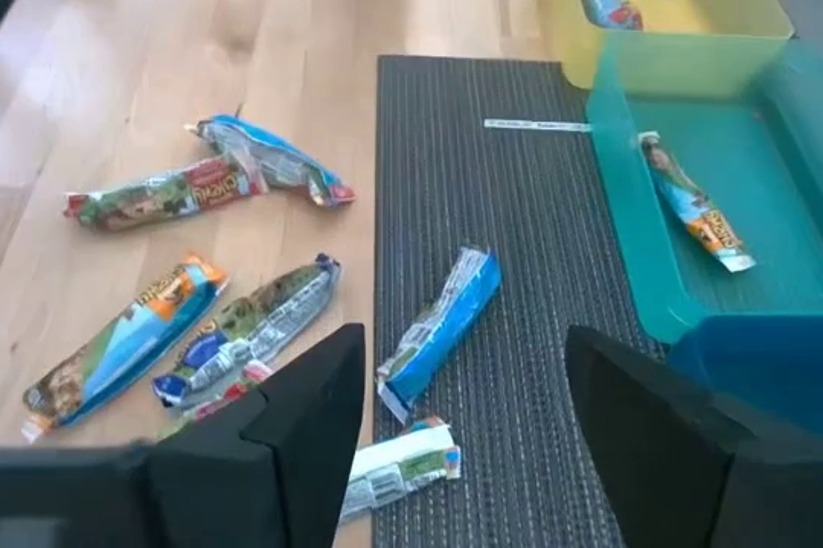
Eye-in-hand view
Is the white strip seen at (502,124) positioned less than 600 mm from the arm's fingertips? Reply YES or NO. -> YES.
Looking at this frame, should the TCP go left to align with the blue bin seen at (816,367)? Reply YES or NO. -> NO.
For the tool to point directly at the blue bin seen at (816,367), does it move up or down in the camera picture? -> Down.
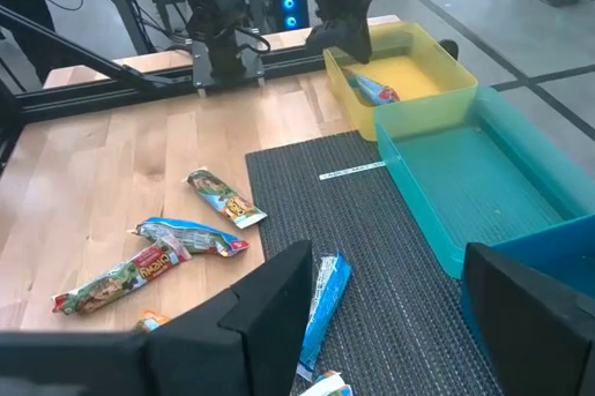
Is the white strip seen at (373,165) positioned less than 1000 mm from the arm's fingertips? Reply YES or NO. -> YES.
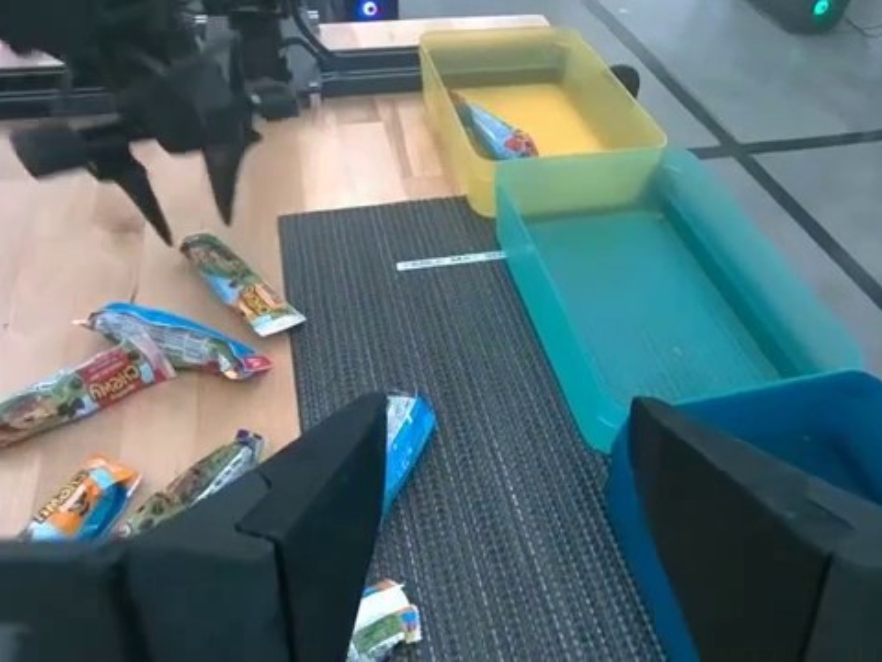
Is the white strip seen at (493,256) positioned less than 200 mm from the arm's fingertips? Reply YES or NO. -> NO.
